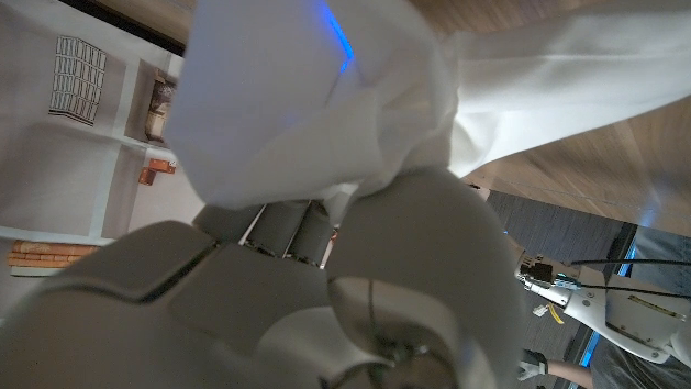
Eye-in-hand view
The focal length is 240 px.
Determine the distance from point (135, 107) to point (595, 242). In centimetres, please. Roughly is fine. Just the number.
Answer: 227
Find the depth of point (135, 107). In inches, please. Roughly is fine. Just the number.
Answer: 19
